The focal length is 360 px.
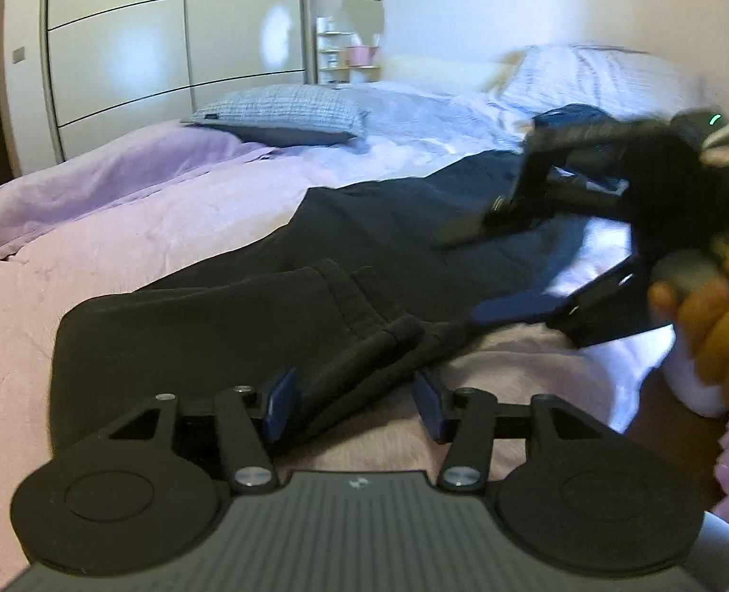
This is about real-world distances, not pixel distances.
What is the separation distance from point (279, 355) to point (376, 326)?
0.166ft

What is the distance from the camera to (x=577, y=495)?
1.94 inches

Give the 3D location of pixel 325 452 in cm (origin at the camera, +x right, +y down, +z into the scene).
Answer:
(-1.7, 6.9, 14.6)

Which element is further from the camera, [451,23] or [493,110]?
[451,23]

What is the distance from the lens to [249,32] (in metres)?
1.737

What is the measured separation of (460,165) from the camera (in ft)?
1.451

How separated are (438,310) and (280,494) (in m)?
0.203

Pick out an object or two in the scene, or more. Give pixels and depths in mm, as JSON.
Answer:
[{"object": "pink bedspread", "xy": [127, 232], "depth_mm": 447}, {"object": "dark trousers", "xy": [251, 313], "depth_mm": 184}]

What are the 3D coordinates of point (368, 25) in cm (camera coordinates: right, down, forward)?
(2.5, -155.1, 162.7)

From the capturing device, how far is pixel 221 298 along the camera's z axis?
18.8 cm

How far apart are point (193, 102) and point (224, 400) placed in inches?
89.70

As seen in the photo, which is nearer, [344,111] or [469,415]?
[469,415]

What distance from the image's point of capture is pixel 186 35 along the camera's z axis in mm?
1492

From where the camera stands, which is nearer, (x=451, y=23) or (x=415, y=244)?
(x=415, y=244)

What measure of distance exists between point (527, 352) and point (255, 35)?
2.454 metres

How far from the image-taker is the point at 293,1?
5.836ft

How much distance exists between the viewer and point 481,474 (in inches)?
2.43

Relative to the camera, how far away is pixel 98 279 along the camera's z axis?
1.148 feet
